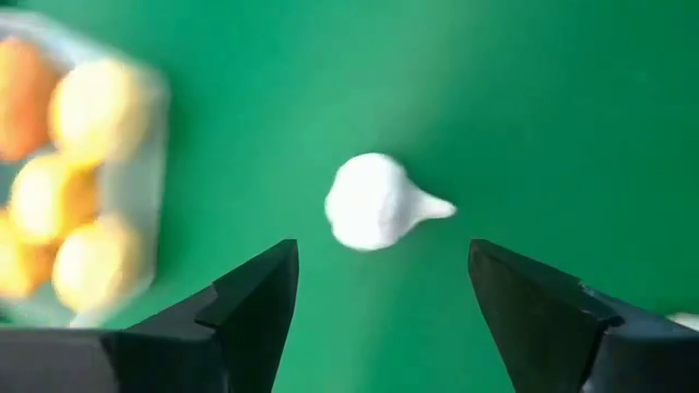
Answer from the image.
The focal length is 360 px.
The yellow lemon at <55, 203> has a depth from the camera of 0.24 m.
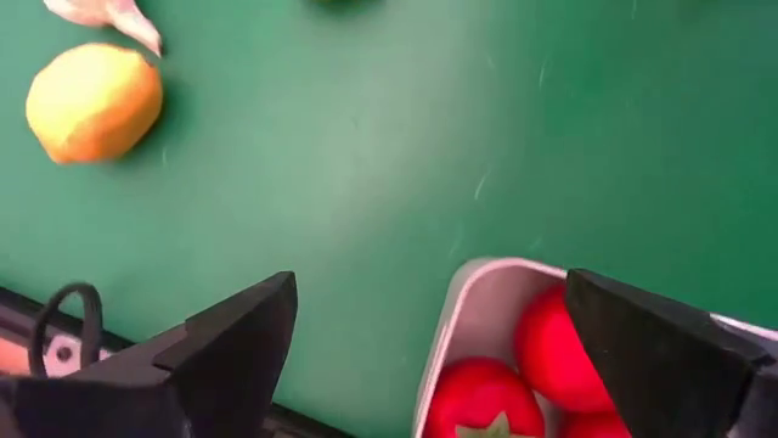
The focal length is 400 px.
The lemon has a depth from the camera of 0.22 m.
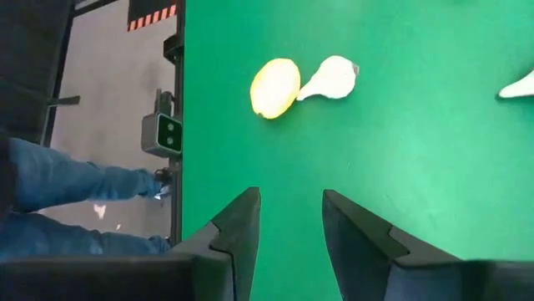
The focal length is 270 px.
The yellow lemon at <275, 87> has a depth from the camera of 0.28 m.
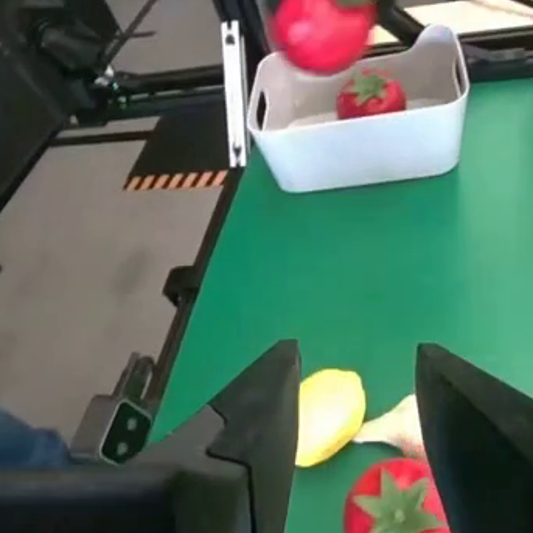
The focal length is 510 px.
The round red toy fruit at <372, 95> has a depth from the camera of 0.47 m.
